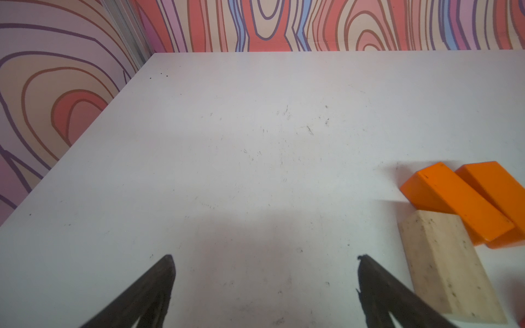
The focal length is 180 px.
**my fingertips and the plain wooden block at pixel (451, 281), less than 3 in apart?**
No

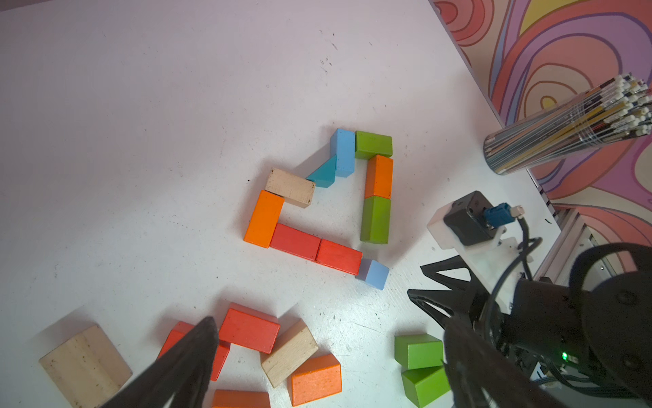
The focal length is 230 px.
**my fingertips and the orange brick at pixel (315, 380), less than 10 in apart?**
Yes

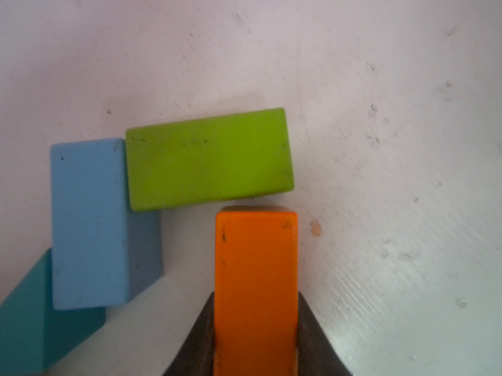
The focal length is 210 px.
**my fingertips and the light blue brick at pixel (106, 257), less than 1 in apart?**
No

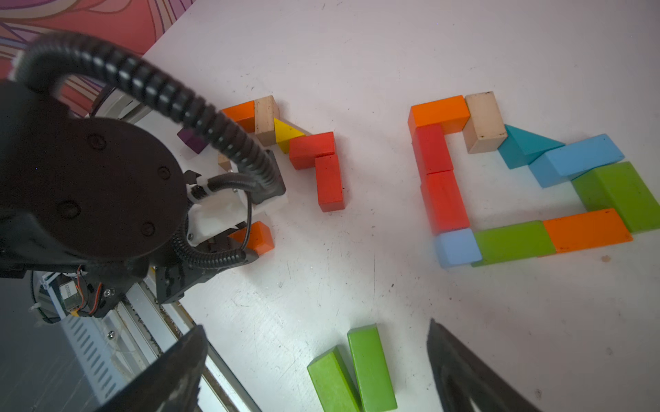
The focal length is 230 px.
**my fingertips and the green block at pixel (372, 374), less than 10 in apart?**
Yes

